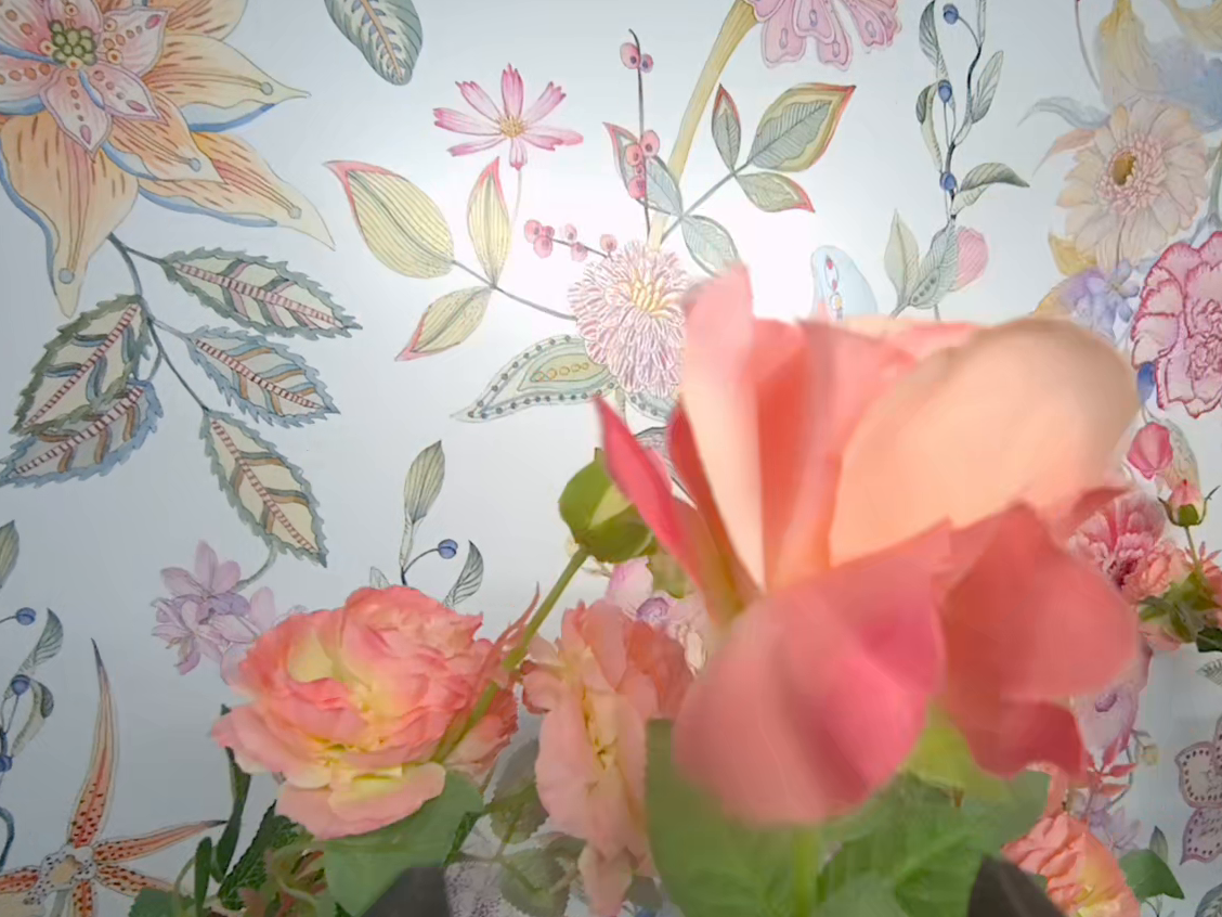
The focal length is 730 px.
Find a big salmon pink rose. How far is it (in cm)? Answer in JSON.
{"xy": [358, 681], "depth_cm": 18.6}
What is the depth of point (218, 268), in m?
0.426
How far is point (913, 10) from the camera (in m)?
0.526
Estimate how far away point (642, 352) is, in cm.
49.6
